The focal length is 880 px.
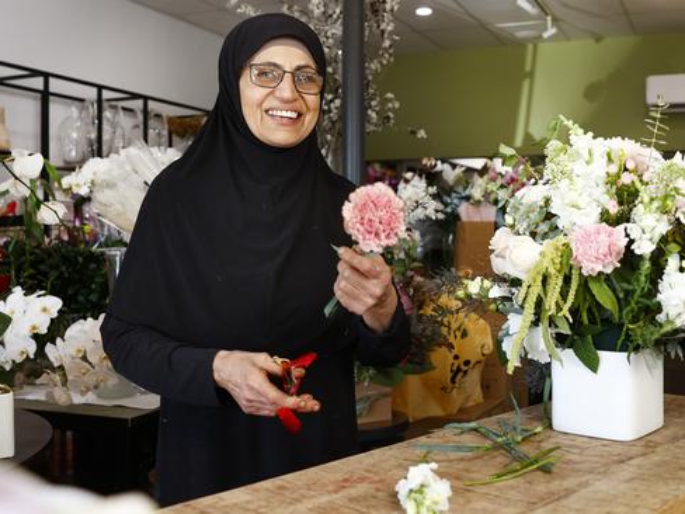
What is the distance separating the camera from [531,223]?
4.78 feet

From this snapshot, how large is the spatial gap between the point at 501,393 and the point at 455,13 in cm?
490

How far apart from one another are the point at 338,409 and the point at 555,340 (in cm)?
46

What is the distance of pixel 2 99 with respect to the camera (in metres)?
5.53

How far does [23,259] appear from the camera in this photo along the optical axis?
3478mm

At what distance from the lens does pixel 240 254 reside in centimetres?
163

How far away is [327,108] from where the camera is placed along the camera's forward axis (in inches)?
158

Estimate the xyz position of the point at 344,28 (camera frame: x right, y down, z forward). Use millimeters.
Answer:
(7, -783, 3027)

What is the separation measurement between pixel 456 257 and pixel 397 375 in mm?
1727

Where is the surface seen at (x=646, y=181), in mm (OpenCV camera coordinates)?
(483, -119, 1406)

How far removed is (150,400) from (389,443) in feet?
2.17

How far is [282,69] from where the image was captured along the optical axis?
1.60m

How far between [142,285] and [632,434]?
2.90 feet

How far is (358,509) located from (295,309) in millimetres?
645

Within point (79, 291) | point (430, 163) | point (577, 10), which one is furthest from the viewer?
point (577, 10)

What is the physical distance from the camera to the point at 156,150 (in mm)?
2408

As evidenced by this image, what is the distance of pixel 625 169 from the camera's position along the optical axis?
1.42m

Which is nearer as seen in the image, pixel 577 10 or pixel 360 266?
pixel 360 266

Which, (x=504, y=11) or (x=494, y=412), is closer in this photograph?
(x=494, y=412)

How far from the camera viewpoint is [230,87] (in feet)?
5.54

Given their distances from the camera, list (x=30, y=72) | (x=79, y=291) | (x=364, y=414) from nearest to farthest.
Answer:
(x=364, y=414)
(x=79, y=291)
(x=30, y=72)

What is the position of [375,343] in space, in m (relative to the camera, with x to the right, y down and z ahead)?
(0.06, 0.15, 1.58)

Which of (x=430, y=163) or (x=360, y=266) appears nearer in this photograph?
(x=360, y=266)
